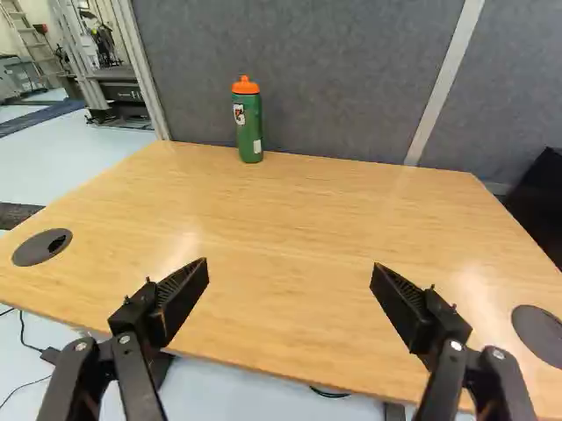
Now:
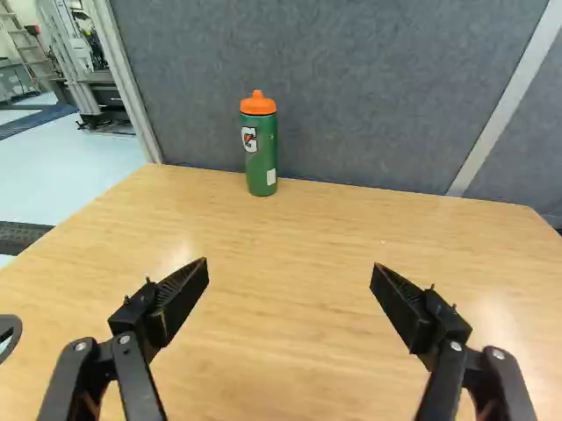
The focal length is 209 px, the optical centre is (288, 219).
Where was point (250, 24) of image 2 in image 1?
[240, 25]
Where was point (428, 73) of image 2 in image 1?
[377, 62]
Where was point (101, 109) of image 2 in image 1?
[109, 104]
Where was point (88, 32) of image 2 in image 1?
[94, 31]
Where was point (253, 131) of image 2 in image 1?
[241, 106]
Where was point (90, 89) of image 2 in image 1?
[99, 85]
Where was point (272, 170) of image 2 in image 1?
[258, 141]
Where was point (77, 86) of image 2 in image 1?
[87, 82]
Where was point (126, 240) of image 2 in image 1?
[145, 189]
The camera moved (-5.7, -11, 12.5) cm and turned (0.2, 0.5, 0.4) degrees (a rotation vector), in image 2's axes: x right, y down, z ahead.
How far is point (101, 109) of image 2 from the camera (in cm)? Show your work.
Same point in image 1: (109, 104)
Lens distortion: small
Without the rotation = (109, 104) rotated by (-0.2, -0.5, -0.4) degrees = (105, 105)
Parallax in x = 105 - 101 = 4 px, too small to triangulate
Estimated depth: about 243.8 cm
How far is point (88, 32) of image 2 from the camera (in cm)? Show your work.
Same point in image 1: (94, 31)
Lens distortion: too large to triangulate
Estimated depth: about 453.0 cm
